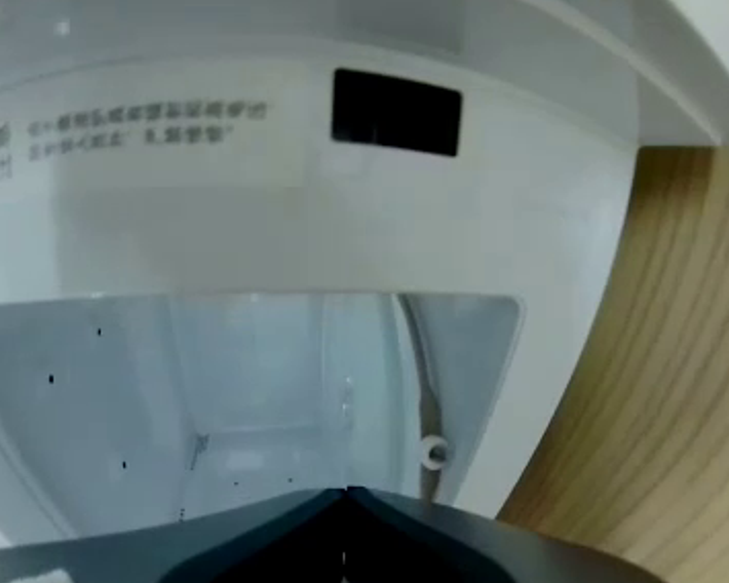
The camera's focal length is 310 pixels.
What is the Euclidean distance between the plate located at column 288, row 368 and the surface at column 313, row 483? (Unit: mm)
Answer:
They're about 141 mm apart.
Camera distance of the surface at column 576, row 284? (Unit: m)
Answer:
Estimated at 0.069 m.
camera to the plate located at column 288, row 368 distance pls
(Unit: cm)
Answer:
Depth: 35.2 cm.
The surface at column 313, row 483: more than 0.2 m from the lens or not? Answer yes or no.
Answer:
Yes
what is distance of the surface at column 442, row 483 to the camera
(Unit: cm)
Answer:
It's roughly 10.1 cm from the lens.
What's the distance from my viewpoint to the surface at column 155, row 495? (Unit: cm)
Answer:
21.6 cm, roughly.
